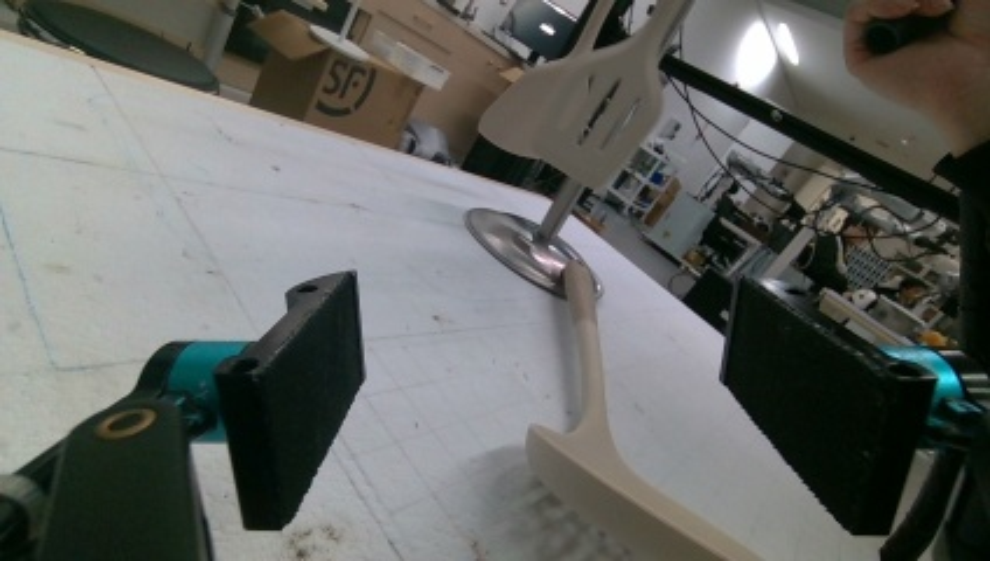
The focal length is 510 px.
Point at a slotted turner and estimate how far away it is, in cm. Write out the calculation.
Position in the image: (575, 115)
Edge pixels: (512, 86), (631, 152)
Size in the image = √((631 - 512)² + (152 - 86)²) = 136 px
Actual size ≈ 11.0 cm
Distance from the camera = focal length × actual size / size in the image = 510 × 11.0 / 136 = 41.2 cm
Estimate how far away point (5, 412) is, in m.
0.13
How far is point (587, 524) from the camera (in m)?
0.21
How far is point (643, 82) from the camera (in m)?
0.38
